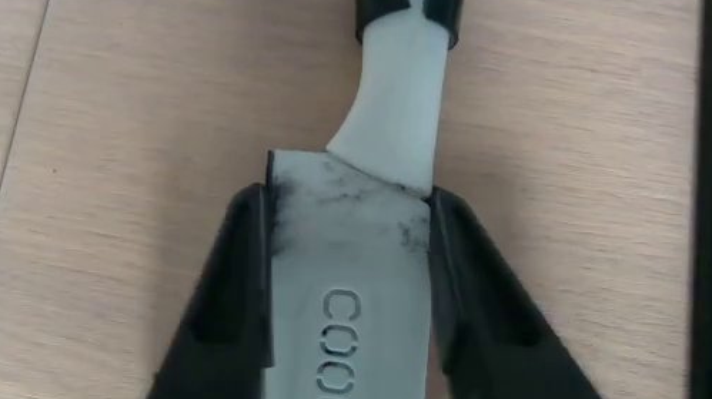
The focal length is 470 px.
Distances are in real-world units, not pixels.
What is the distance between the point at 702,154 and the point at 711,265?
0.036 meters

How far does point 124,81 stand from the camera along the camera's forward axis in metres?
0.146

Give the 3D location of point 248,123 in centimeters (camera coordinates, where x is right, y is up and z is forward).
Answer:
(-3.5, 2.4, 14.8)

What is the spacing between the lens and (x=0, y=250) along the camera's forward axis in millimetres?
130

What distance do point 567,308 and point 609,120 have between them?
0.208ft

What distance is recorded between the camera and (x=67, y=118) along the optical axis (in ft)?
0.463

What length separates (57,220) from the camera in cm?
13.4

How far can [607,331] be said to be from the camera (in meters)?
0.145

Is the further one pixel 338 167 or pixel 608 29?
pixel 608 29

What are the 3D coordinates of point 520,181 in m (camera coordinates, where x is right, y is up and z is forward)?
(0.051, 0.005, 0.152)

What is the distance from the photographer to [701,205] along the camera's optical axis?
6.16 inches

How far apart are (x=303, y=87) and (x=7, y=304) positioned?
0.364ft

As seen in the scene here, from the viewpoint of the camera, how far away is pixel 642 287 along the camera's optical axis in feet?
0.490

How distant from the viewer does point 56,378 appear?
12.5 cm

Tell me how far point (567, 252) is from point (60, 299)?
15.3cm

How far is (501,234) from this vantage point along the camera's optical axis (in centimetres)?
14.7

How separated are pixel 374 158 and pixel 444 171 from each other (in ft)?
0.114

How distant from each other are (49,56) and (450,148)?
133mm

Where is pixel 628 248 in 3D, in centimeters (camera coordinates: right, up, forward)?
(8.3, -1.5, 15.1)
